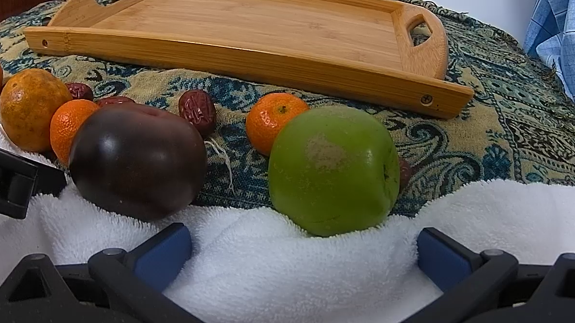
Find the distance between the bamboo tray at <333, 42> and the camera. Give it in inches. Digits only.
12.2
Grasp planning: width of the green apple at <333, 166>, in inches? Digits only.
2.2
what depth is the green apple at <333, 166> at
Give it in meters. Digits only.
0.136
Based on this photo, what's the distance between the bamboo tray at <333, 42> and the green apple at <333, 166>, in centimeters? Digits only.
20.1
